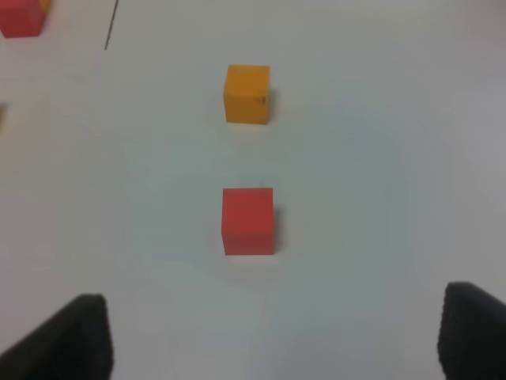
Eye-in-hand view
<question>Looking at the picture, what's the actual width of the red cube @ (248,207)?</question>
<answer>Somewhere near 1.6 inches.</answer>
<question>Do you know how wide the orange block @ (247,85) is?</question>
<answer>Just about 1.7 inches.</answer>
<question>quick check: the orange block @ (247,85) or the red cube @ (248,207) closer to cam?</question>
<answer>the red cube</answer>
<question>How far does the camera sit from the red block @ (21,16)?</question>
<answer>The depth is 21.2 inches.</answer>
